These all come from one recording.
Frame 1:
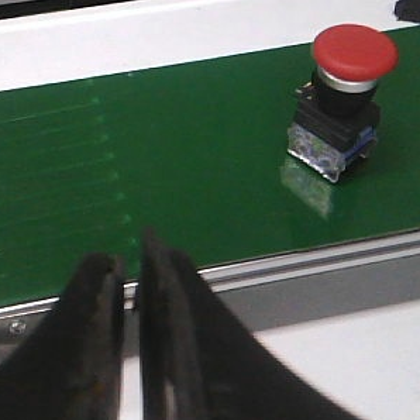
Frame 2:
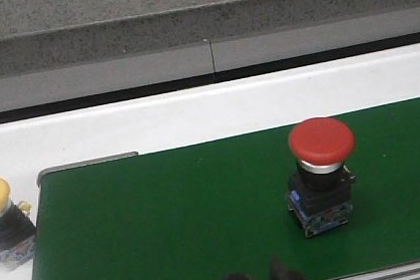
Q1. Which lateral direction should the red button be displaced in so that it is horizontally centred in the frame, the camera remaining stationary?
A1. left

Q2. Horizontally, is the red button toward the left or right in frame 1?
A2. right

